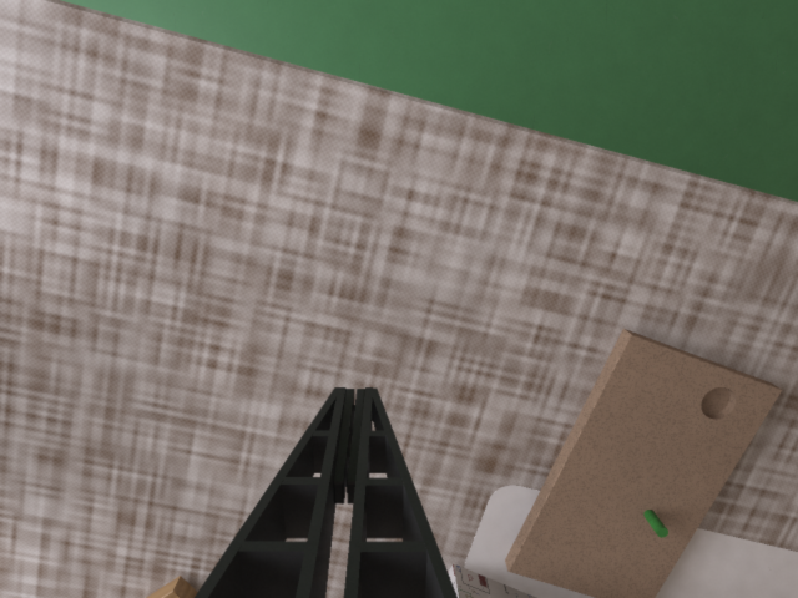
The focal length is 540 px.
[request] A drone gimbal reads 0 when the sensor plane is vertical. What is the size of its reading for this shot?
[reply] ~74°
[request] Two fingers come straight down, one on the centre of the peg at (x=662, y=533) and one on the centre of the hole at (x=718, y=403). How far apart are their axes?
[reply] ~8 cm
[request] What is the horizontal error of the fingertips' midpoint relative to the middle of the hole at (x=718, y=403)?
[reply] ~20 cm
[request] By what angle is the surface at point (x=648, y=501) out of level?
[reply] ~0°
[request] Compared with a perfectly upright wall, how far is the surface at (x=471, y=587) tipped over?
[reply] ~0°
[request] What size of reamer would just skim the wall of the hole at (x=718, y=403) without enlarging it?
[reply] ~2 cm
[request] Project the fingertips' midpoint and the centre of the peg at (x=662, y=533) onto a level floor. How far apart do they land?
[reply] ~21 cm
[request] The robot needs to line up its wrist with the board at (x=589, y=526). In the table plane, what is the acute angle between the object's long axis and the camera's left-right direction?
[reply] ~69°
